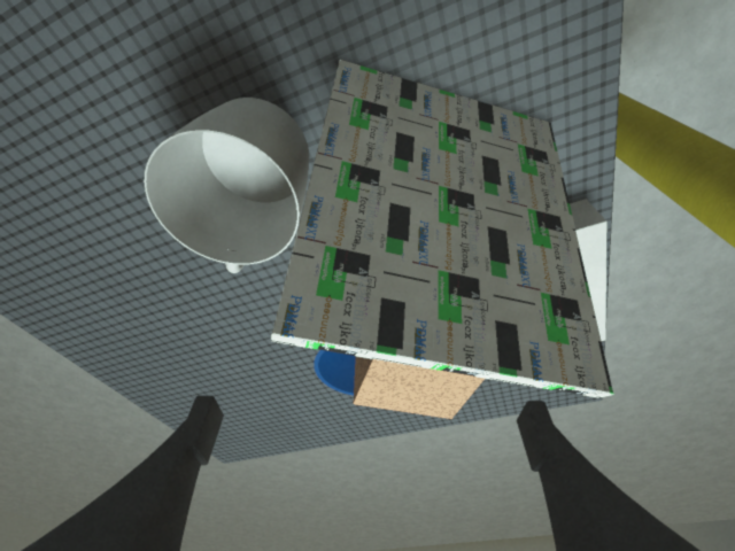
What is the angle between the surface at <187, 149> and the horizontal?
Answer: roughly 86°
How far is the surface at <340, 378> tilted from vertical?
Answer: roughly 29°
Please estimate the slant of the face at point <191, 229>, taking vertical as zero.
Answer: roughly 2°
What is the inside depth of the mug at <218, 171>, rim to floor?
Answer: roughly 3.2 in
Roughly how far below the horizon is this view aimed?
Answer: roughly 50°
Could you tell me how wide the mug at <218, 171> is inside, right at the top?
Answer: roughly 3.7 in
